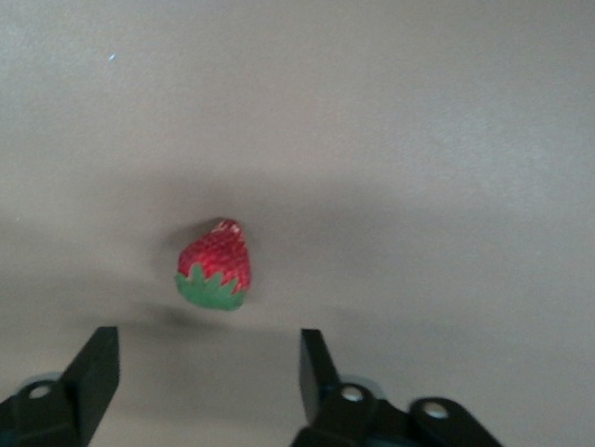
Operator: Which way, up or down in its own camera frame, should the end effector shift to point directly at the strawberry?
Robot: Up.
